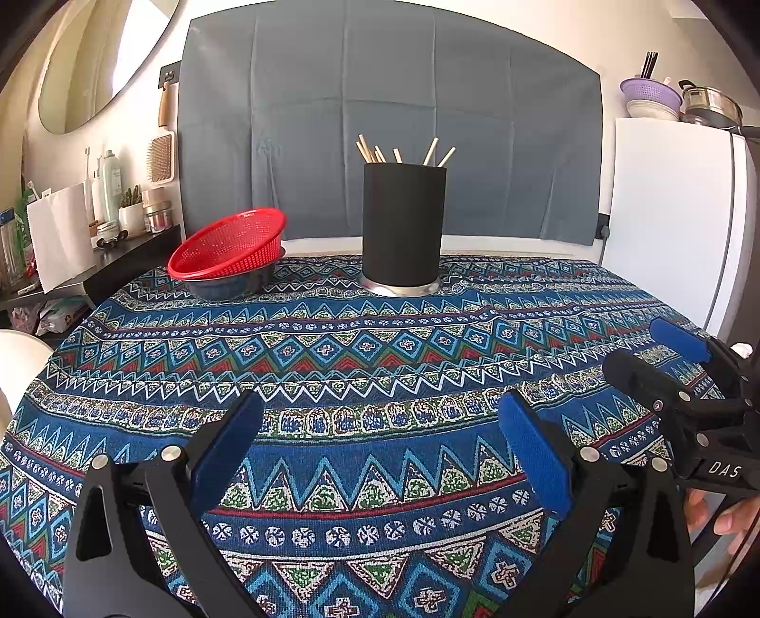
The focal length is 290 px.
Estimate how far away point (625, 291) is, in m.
0.433
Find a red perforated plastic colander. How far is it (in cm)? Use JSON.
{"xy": [238, 243], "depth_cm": 42.5}
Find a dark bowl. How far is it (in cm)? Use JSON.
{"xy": [220, 288], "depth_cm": 31.3}
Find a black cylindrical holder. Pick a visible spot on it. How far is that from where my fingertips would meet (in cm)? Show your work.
Where the fingertips would meet: pixel (377, 386), depth ~ 13.1 cm
Black cylindrical holder: pixel (404, 196), depth ~ 32.3 cm
Forward = object depth - fingertip depth = 32.3 - 13.1 = 19.2 cm
Right of the fingertips ~ 3.1 cm
Down from the fingertips ~ -16.7 cm
Total distance = sqrt(forward**2 + right**2 + down**2) = sqrt(19.2**2 + 3.1**2 + (-16.7)**2) = 25.6 cm
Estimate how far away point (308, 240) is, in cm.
62.1
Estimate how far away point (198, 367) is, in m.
0.221
